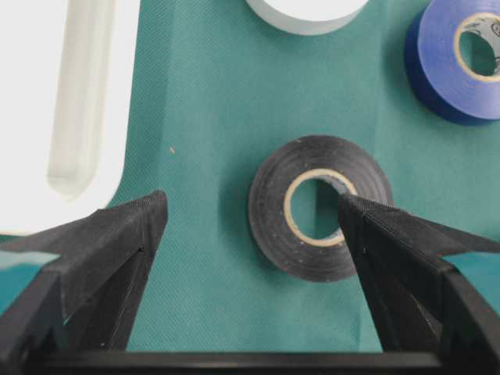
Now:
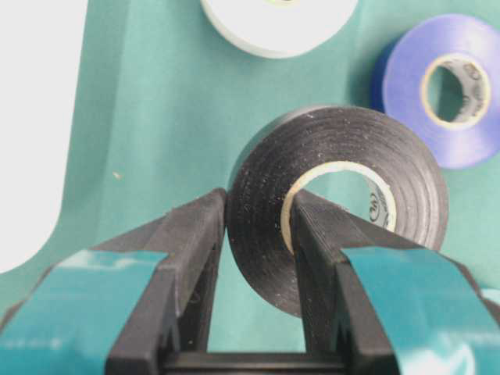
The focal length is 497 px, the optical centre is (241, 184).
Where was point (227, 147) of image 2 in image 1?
[274, 118]
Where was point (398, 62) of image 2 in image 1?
[428, 25]
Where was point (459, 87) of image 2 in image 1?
[490, 50]
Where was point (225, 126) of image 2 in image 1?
[270, 99]
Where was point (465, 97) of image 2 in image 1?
[496, 58]
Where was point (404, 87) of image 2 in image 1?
[437, 47]
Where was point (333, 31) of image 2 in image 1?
[364, 0]
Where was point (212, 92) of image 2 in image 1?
[256, 69]
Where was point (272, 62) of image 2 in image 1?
[309, 39]
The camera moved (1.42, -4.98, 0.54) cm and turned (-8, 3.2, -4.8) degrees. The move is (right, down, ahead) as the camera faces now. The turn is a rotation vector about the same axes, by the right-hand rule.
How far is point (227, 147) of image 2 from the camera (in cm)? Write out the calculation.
Same point in image 1: (274, 118)
Lens distortion: small
Corrected for the turn = (274, 118) rotated by (8, -3.2, 4.8) degrees = (255, 48)
Shift in y = 48 - 147 = -99 px
Pixels from centre = 48 - 184 = -136 px
Depth = (focal length × move down - pixels from centre × move ahead) / shift = (497 × (-4.98) - (-136) × 0.54) / (-99) = (-2475.06 - (-73.44)) / (-99) = -2401.62 / (-99) = 24.3 cm
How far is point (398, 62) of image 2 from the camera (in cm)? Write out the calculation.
Same point in image 1: (428, 25)
Lens distortion: small
Corrected for the turn = (428, 25) rotated by (8, -3.2, 4.8) degrees = (422, -35)
Shift in y = -35 - 62 = -97 px
Pixels from centre = -35 - 184 = -219 px
Depth = (focal length × move down - pixels from centre × move ahead) / shift = (497 × (-4.98) - (-219) × 0.54) / (-97) = (-2475.06 - (-118.26)) / (-97) = -2356.8 / (-97) = 24.3 cm
